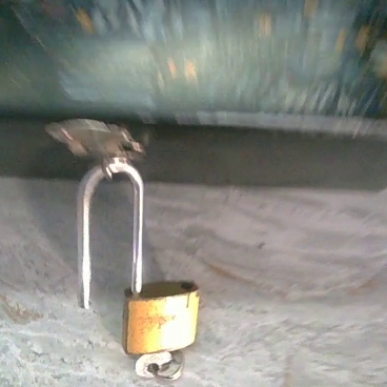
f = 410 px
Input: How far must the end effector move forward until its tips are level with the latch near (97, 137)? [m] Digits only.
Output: 0.042
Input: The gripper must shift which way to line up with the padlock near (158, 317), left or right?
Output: left
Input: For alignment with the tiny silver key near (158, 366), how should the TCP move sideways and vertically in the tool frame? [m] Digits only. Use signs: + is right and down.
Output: (-0.014, +0.066)
